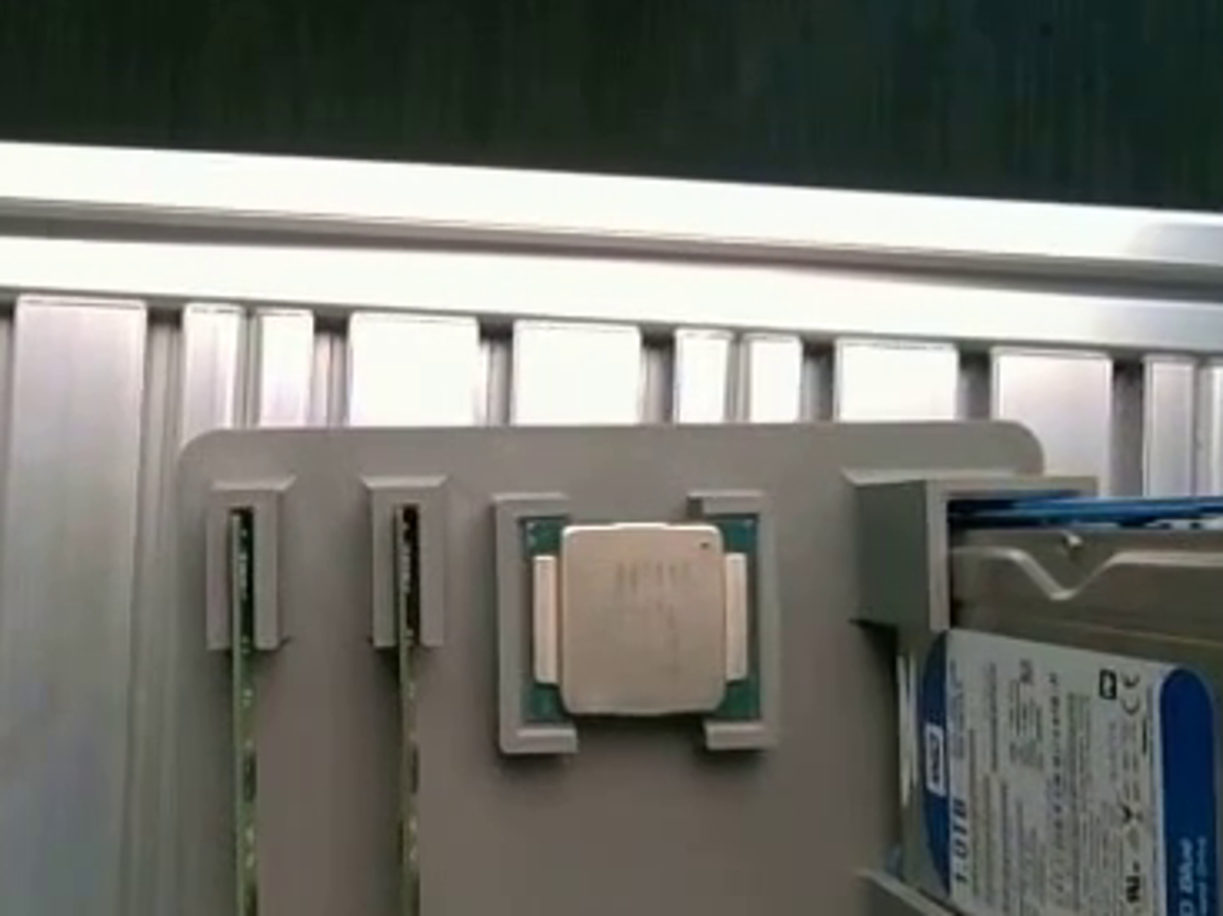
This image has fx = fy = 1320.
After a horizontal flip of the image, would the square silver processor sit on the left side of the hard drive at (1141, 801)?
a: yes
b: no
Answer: b
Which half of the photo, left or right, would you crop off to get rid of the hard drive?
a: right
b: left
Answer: a
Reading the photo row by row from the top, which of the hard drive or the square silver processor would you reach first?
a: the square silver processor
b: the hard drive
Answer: a
